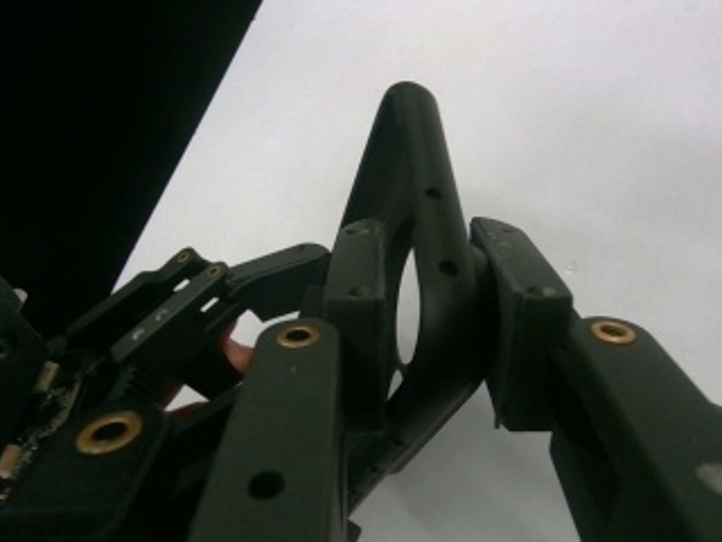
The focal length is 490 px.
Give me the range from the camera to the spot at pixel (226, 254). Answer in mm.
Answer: 377 mm
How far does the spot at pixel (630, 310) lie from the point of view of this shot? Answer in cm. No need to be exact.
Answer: 17 cm
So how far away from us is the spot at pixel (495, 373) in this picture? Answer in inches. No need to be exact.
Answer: 3 in
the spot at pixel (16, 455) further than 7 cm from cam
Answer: Yes
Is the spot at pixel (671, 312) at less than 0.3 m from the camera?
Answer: Yes
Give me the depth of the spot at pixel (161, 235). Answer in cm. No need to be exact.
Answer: 47 cm
